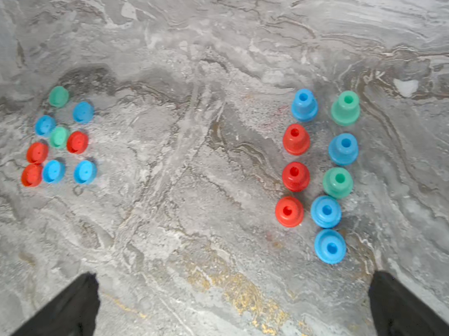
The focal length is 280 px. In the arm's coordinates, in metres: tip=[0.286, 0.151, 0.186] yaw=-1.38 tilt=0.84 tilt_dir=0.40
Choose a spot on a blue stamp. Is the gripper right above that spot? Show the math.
Blue stamp: pixel (330, 246)
Going straight down, the gripper lands at: (281, 259)
Error right in the picture ≈ 0.042 m
Error up in the picture ≈ 0.010 m
Picture right, in the arm's axes = (cos(yaw), sin(yaw)) = (cos(-1.38), sin(-1.38)) = (0.190, -0.982)
Picture up, in the arm's axes = (-sin(yaw), cos(yaw)) = (0.982, 0.190)
Move = error right × picture right + error up × picture up = 0.042 × (0.190, -0.982) + 0.010 × (0.982, 0.190) = (0.018, -0.039) m
Goal = tip + move = (0.286, 0.151) + (0.018, -0.039) = (0.304, 0.112) m
Distance to move = √(0.018² + (-0.039)²) = 0.043 m
Lined up (within 0.02 m)? 0.043 ≥ 0.02, so no
